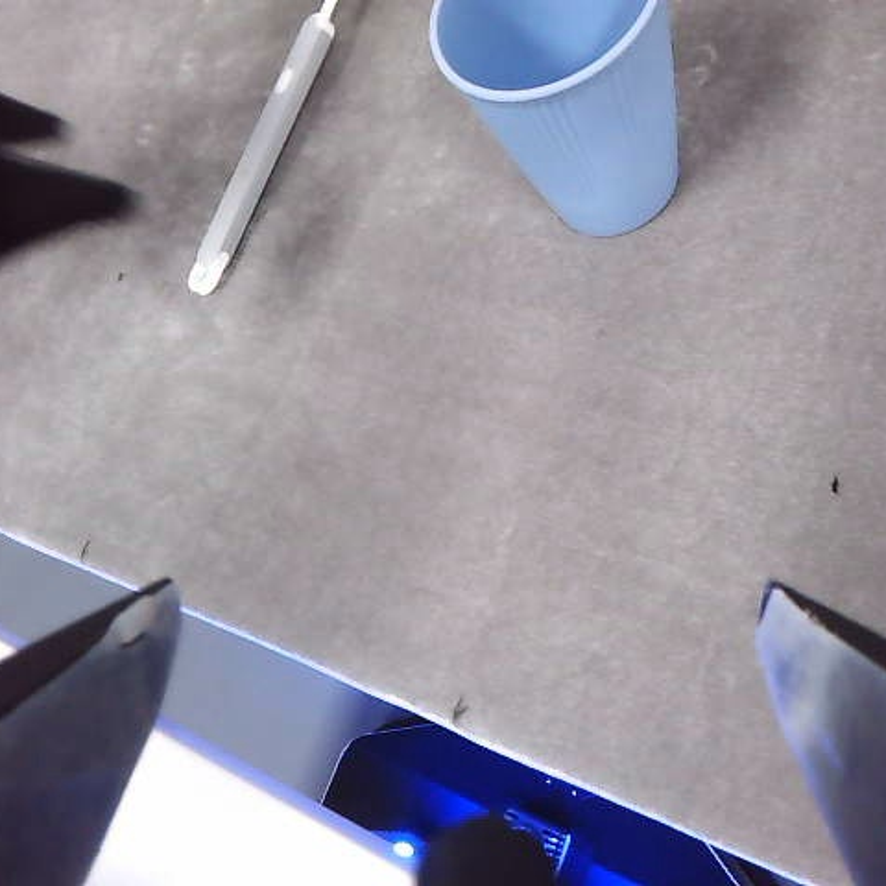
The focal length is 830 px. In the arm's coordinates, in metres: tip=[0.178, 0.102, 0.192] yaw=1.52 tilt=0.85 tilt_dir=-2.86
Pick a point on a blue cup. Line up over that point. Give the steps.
Blue cup: at (597, 137)
Going straight down, the gripper lands at: (652, 717)
Error right in the image: about 0.010 m (as if seen from straight overhead; perspective puts the point's pixel left of the landing spot)
Error up in the image: about 0.183 m
Image right, in the arm's axes = (cos(yaw), sin(yaw)) = (cos(1.52), sin(1.52)) = (0.051, 0.999)
Image up, in the arm's axes = (-sin(yaw), cos(yaw)) = (-0.999, 0.051)
Move = error right * image right + error up * image up = 0.010 * (0.051, 0.999) + 0.183 * (-0.999, 0.051) = (-0.182, 0.019) m
New position = tip + move = (0.178, 0.102) + (-0.182, 0.019) = (-0.004, 0.121) m
Distance to move = sqrt((-0.182)^2 + 0.019^2) = 0.183 m
Already lined up (within 0.02 m)? 0.183 >= 0.02, so no
